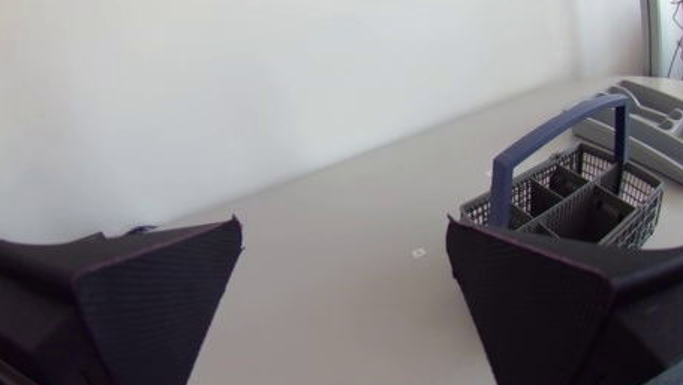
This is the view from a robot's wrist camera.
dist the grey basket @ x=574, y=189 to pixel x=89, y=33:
95 centimetres
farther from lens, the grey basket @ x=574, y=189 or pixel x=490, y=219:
the grey basket @ x=574, y=189
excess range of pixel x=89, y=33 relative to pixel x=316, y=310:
9 centimetres
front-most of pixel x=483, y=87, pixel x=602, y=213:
pixel x=602, y=213
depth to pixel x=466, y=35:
75 centimetres
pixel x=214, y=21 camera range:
61 centimetres
